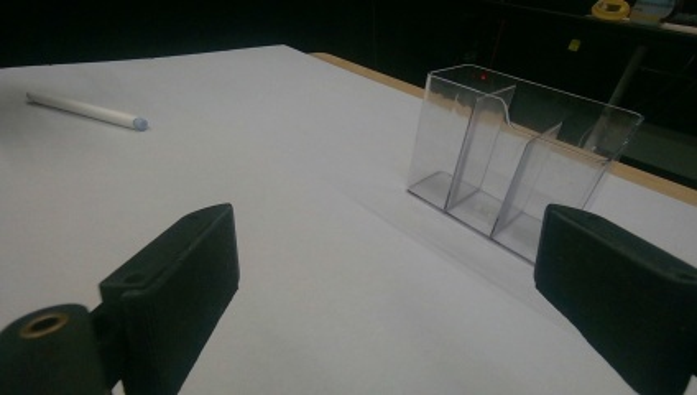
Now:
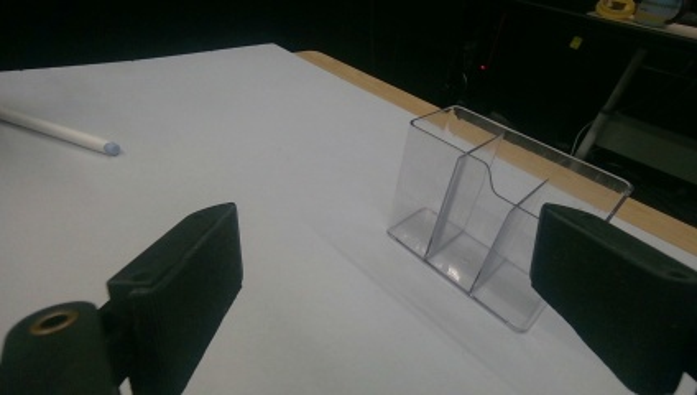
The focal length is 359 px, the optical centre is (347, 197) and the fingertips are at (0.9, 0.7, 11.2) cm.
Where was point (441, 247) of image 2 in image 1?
[459, 201]
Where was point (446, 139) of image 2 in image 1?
[462, 86]
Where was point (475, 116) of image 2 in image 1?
[488, 71]
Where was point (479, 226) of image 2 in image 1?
[493, 185]
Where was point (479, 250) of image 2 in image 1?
[495, 204]
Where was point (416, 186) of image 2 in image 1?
[431, 152]
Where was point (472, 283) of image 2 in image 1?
[491, 229]
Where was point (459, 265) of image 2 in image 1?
[478, 216]
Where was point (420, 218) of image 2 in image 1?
[436, 179]
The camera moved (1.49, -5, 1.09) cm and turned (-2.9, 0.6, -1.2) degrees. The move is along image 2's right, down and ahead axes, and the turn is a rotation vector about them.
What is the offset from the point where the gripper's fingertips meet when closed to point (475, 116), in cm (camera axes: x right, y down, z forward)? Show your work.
Same point in image 1: (488, 71)
Lens distortion: small
Corrected for the turn = (488, 71) rotated by (2.9, -0.6, 1.2) degrees = (489, 54)
Shift in y = 54 − 116 = -62 px
Pixels from centre = 54 − 197 = -143 px
Depth = (focal length × move down − pixels from centre × move ahead) ÷ shift = (359 × (-5) − (-143) × 1.09) ÷ (-62) = (-1795 − (-155.87)) ÷ (-62) = -1639.13 ÷ (-62) = 26.4 cm
Right of the camera = (x − centre x) × depth ÷ focal length = (475 − 347) × 26.4 ÷ 359 = 9.4 cm
Down from the camera = (y − centre y) × depth ÷ focal length = (116 − 197) × 26.4 ÷ 359 = -6.0 cm
From the fingertips = (right, down, depth) − fingertips = (9.4, -6.0, 26.4) − (0.9, 0.7, 11.2) = (8.5, -6.7, 15.2) cm
Between the fingers? no
